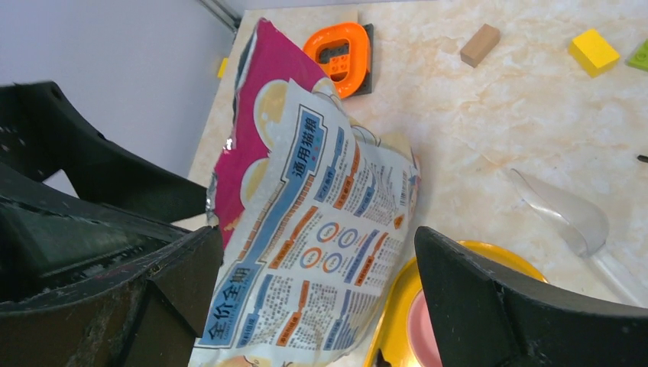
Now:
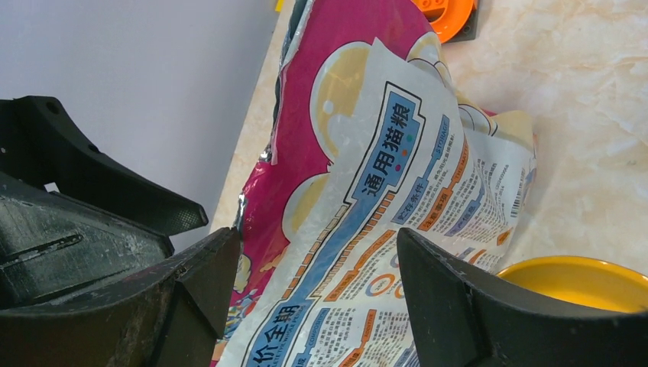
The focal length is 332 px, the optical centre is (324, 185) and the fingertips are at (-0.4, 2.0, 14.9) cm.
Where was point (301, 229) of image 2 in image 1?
[252, 198]
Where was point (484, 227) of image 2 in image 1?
[382, 210]
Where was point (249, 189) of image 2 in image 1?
[218, 165]
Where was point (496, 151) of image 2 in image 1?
[382, 158]
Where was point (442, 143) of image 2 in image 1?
[340, 144]
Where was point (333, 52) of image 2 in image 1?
[265, 84]
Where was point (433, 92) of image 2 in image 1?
[331, 112]
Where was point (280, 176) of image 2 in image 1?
[238, 157]
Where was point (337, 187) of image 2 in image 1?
[275, 169]
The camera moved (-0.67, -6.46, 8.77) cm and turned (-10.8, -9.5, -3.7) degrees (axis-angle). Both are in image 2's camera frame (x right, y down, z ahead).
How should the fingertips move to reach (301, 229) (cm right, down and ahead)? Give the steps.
In image 1: (252, 198)
Lens distortion: small
Without the rotation = (252, 198) rotated by (10.8, 9.5, 3.7) degrees = (309, 132)
Parallax in y = 132 - 229 = -97 px
Pixels from centre = 132 - 185 = -53 px
Depth = (focal length * move down - pixels from centre * move ahead) / parallax = (332 * (-6.46) - (-53) * 8.77) / (-97) = (-2144.72 - (-464.81)) / (-97) = -1679.91 / (-97) = 17.3 cm
Right of the camera = (x - centre x) * depth / focal length = (301 - 324) * 17.3 / 332 = -1.2 cm
Down from the camera = (y - centre y) * depth / focal length = (229 - 185) * 17.3 / 332 = 2.3 cm
Offset = (right, down, depth) - fingertips = (-1.2, 2.3, 17.3) - (-0.4, 2.0, 14.9) = (-0.8, 0.3, 2.4) cm
Between the fingers? no
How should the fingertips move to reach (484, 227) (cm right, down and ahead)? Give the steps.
In image 1: (382, 210)
Lens distortion: small
Without the rotation = (382, 210) rotated by (10.8, 9.5, 3.7) degrees = (442, 153)
Parallax in y = 153 - 227 = -74 px
Pixels from centre = 153 - 185 = -32 px
Depth = (focal length * move down - pixels from centre * move ahead) / parallax = (332 * (-6.46) - (-32) * 8.77) / (-74) = (-2144.72 - (-280.64)) / (-74) = -1864.08 / (-74) = 25.2 cm
Right of the camera = (x - centre x) * depth / focal length = (484 - 324) * 25.2 / 332 = 12.1 cm
Down from the camera = (y - centre y) * depth / focal length = (227 - 185) * 25.2 / 332 = 3.2 cm
Offset = (right, down, depth) - fingertips = (12.1, 3.2, 25.2) - (-0.4, 2.0, 14.9) = (12.5, 1.2, 10.3) cm
Between the fingers? no
